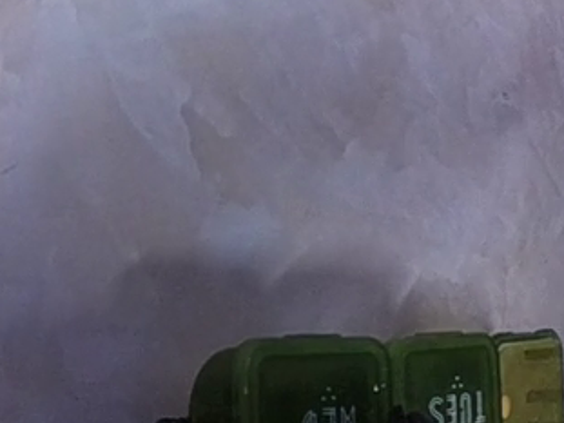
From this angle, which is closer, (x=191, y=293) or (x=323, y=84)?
(x=191, y=293)

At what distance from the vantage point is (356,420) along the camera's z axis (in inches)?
3.83

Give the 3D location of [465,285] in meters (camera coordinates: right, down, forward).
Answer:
(0.046, 0.019, 0.156)

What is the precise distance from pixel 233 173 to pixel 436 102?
0.07 metres

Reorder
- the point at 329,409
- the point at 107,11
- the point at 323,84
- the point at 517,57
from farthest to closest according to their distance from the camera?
the point at 517,57, the point at 323,84, the point at 107,11, the point at 329,409

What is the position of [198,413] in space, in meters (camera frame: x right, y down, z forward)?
(-0.013, 0.032, 0.097)

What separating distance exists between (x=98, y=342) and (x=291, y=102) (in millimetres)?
65

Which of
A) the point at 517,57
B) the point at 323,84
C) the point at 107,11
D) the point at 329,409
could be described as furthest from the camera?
the point at 517,57

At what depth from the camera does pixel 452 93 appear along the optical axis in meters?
0.17

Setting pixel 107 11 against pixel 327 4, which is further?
pixel 327 4

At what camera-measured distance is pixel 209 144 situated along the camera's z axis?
0.403 ft

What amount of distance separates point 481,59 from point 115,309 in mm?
133

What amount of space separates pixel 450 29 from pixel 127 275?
0.396ft

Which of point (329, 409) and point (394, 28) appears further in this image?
point (394, 28)

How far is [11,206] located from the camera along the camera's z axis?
0.10 metres

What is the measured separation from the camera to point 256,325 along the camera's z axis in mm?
120

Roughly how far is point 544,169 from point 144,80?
13.2cm

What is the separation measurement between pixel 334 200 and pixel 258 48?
37 mm

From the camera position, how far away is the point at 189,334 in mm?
112

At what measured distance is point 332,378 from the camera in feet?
0.32

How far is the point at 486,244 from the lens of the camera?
0.17 metres

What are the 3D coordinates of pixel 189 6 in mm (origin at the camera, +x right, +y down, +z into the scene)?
(-19, -42, 127)

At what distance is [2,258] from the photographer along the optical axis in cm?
9.6
